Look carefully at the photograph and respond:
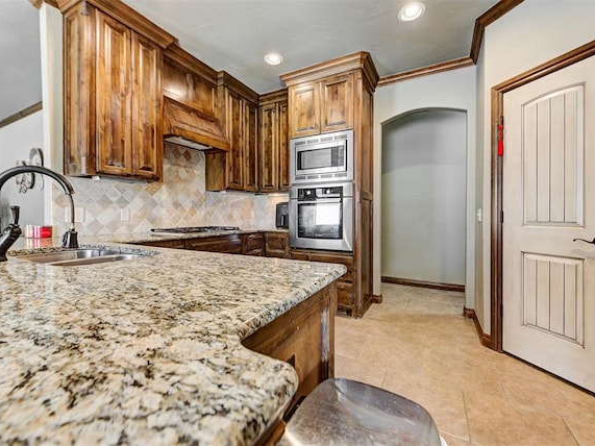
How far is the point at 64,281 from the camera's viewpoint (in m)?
0.77

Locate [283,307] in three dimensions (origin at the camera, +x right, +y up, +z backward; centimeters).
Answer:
(-3, -18, -62)

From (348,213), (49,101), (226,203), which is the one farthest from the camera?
(226,203)

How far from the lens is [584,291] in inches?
68.7

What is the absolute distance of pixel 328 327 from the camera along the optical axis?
100cm

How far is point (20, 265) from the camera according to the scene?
39.4 inches

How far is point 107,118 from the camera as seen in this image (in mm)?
2182

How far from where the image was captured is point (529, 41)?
2058 millimetres

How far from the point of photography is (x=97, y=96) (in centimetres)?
212

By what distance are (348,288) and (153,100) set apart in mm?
2551

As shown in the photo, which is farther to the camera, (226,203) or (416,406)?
(226,203)

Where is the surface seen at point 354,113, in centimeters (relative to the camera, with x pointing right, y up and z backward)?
(59, 113, -295)

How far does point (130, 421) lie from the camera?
0.26 meters

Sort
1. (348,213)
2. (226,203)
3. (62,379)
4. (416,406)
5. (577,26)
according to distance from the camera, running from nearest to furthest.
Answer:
1. (62,379)
2. (416,406)
3. (577,26)
4. (348,213)
5. (226,203)

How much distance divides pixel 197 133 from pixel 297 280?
264cm

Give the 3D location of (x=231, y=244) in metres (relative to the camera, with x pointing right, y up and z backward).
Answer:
(-0.70, -0.23, -3.03)

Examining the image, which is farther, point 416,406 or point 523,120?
point 523,120

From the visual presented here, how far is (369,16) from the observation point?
7.68 ft

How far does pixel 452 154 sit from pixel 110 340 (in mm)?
4562

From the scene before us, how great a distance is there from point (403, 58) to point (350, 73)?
1.88 feet

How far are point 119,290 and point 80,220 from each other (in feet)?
7.08

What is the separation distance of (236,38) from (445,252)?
378 centimetres
